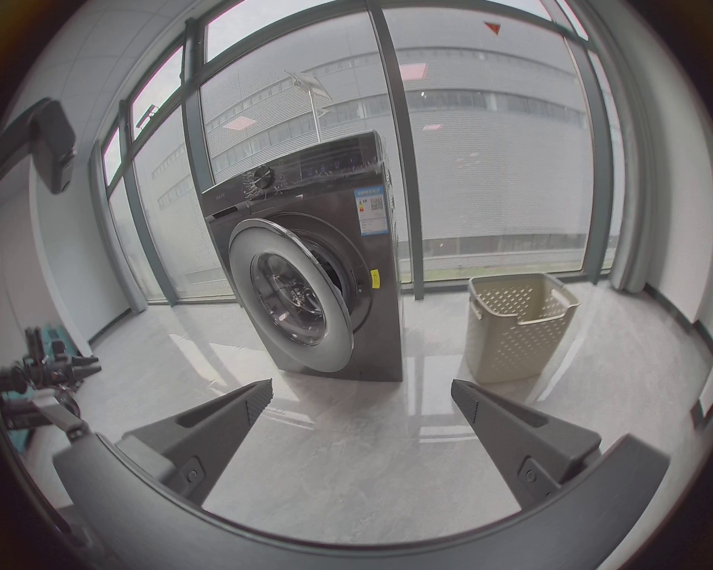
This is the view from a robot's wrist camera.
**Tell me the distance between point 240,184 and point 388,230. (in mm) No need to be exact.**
424 millimetres

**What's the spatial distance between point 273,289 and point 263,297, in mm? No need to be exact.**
46 millimetres

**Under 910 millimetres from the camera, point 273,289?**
yes

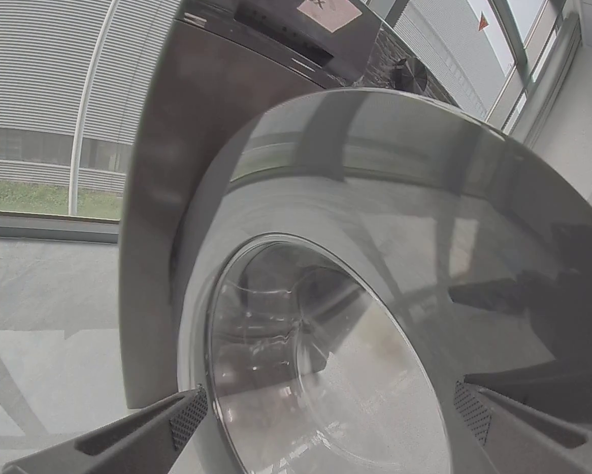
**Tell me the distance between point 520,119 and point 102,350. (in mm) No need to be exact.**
2947 millimetres

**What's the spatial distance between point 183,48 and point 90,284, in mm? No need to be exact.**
822 millimetres

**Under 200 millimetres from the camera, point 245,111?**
no

